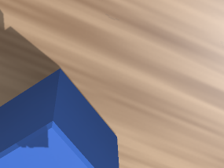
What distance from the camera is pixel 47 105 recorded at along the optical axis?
0.457 ft

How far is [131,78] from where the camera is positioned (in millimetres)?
160

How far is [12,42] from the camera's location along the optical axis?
0.500 ft

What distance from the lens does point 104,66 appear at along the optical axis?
0.517 ft

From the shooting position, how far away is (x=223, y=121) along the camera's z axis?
0.169 m
